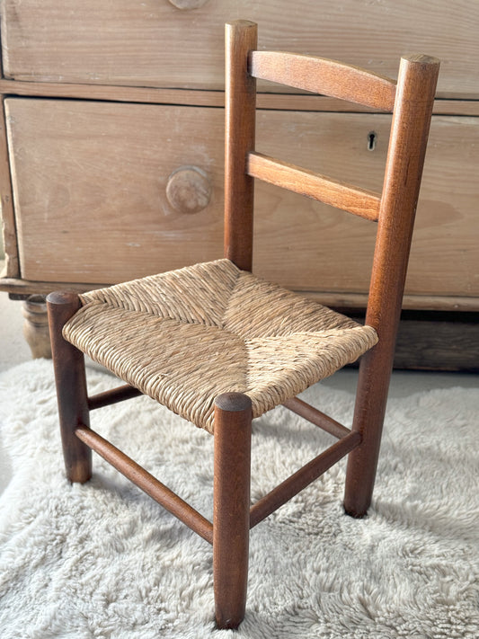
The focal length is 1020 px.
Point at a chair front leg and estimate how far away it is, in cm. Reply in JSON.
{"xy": [231, 506], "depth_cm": 93.9}
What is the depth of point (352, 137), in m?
1.24
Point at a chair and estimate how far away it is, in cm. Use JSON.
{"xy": [250, 317], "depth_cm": 108.9}
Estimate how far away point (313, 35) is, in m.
1.18
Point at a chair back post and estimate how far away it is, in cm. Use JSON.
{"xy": [391, 267], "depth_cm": 101.5}
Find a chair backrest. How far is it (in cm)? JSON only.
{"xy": [319, 185], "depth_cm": 106.7}
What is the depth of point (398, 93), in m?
0.95
